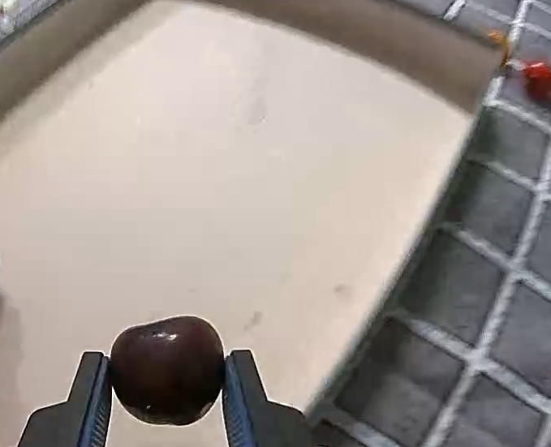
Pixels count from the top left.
Could you figure out which of the surface at column 327, row 23 and the dark red plum is farther away? -> The surface at column 327, row 23 sits farther back.
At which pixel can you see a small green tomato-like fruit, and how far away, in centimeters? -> I can't answer that: there isn't a small green tomato-like fruit in the photo.
